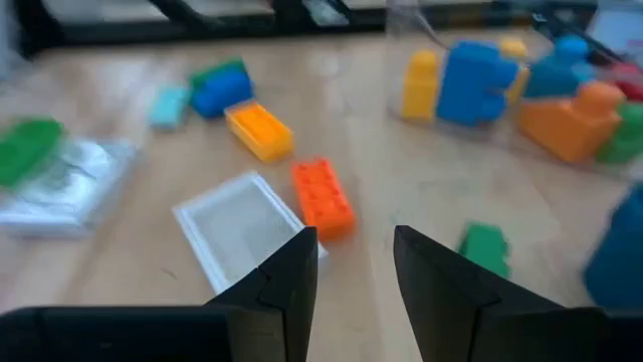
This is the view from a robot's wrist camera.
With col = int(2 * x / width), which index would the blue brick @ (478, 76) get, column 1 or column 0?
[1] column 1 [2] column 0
1
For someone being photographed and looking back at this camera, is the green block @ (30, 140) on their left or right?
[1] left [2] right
2
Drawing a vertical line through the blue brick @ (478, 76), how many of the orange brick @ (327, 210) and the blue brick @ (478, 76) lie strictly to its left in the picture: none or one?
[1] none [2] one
2
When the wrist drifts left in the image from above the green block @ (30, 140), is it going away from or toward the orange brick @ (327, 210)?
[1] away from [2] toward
1
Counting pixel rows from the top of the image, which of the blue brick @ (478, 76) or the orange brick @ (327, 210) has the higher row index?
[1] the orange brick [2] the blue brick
1
